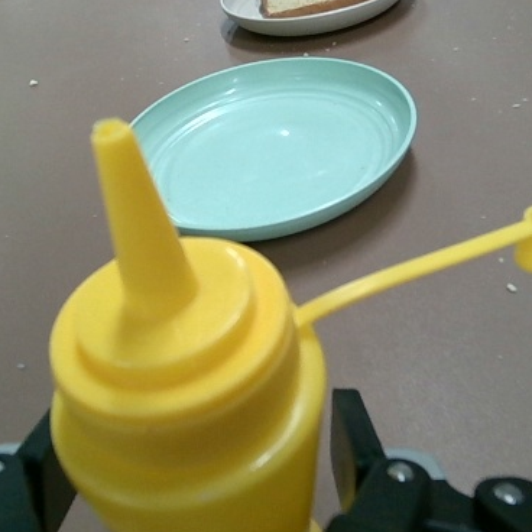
**gripper cam: up or down to line up with the yellow squeeze bottle near (x=188, y=367)?**
up

**So how far away from us is the yellow squeeze bottle near (x=188, y=367) in this picture, in centimetres?**
8.1

